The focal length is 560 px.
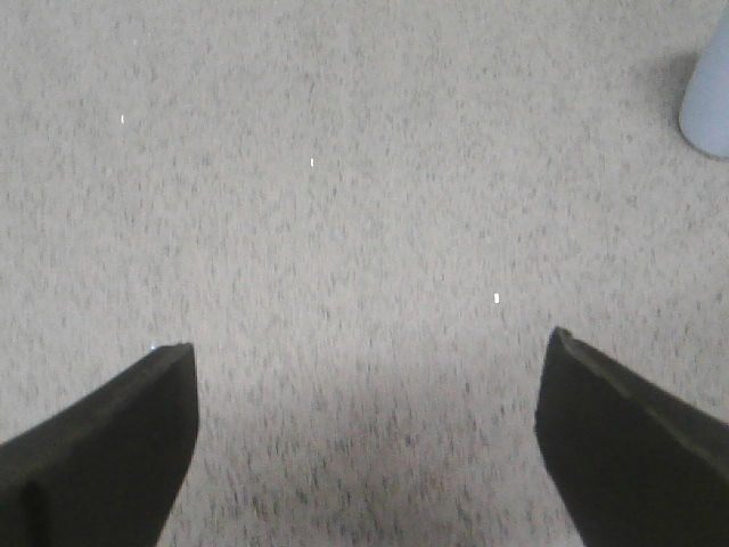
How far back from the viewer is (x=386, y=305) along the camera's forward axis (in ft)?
1.025

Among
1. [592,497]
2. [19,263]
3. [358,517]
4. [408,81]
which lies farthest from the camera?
[408,81]

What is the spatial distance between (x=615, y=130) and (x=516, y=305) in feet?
0.480

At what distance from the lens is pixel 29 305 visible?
12.49 inches

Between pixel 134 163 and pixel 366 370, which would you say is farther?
pixel 134 163

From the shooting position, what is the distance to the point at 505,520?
260 mm

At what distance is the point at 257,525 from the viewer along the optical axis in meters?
0.261

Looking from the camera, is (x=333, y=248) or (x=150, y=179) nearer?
(x=333, y=248)

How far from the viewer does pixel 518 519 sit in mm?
260

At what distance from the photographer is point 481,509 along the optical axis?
263mm

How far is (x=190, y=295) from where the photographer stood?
31.8 cm

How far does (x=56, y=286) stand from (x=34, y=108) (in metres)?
0.143

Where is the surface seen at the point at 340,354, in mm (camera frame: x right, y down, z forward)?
(-14, 57, 300)

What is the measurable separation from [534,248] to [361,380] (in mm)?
127

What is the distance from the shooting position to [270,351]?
301mm

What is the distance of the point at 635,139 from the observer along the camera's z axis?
363mm

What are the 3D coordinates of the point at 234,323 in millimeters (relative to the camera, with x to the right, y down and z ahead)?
(-73, 41, 310)

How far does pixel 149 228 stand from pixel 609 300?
270mm

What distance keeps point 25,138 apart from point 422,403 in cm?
31.1

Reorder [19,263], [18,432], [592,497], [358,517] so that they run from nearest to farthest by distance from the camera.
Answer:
[592,497] → [358,517] → [18,432] → [19,263]

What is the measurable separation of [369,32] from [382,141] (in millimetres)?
103

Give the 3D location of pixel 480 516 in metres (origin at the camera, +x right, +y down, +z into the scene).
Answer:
(0.053, 0.125, 0.261)

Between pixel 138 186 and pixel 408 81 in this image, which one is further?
pixel 408 81
